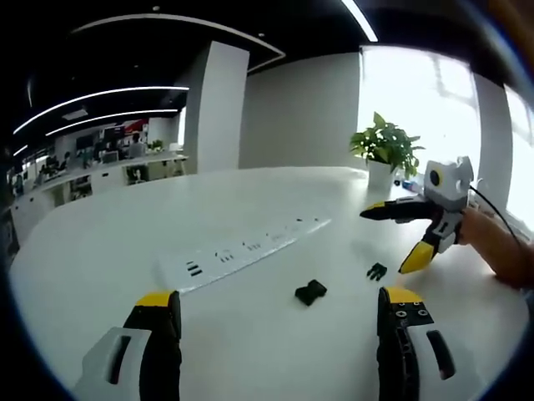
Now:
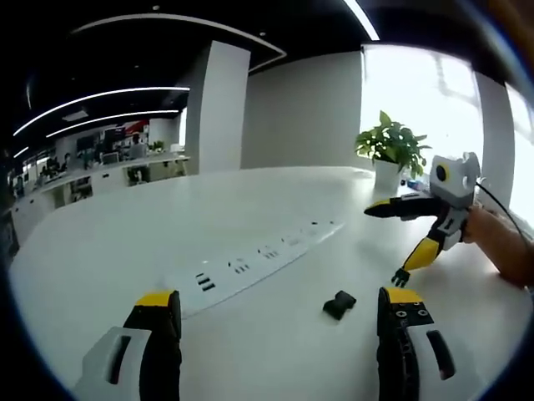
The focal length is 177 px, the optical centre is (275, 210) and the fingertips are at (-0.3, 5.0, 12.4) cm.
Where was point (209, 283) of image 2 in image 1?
[197, 269]
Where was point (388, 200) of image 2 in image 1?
[383, 203]
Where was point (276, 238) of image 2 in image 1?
[261, 233]
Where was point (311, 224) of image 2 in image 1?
[296, 220]
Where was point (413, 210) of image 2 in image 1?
[408, 214]
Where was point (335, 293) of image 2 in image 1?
[309, 281]
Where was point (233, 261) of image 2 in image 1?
[219, 251]
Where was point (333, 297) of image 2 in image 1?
[305, 285]
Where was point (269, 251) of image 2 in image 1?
[252, 243]
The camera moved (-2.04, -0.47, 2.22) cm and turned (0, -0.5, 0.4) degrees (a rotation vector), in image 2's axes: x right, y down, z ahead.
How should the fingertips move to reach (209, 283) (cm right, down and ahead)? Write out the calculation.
Same point in image 1: (197, 269)
Lens distortion: significant, but it mostly cancels in the depth
Without the rotation = (197, 269) rotated by (0, 0.5, -0.4) degrees = (199, 269)
Disparity in y = 269 − 283 = -14 px
Pixels from centre = 269 − 210 = 59 px
Depth = (focal length × move down − pixels from centre × move ahead) ÷ disparity = (177 × (-0.47) − 59 × 2.22) ÷ (-14) = (-83.19 − 130.98) ÷ (-14) = -214.17 ÷ (-14) = 15.3 cm
Right of the camera ≈ -6.4 cm
Down from the camera ≈ 7.1 cm
From the fingertips = (right, down, depth) − fingertips = (-6.4, 7.1, 15.3) − (-0.3, 5.0, 12.4) = (-6.1, 2.1, 2.9) cm
Between the fingers? no
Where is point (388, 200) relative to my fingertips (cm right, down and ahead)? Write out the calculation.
Same point in image 1: (383, 203)
Lens distortion: too large to triangulate
Estimated depth ≈ 25.4 cm
Right of the camera ≈ 19.1 cm
Down from the camera ≈ -1.7 cm
From the fingertips = (right, down, depth) − fingertips = (19.1, -1.7, 25.4) − (-0.3, 5.0, 12.4) = (19.4, -6.7, 13.0) cm
Between the fingers? no
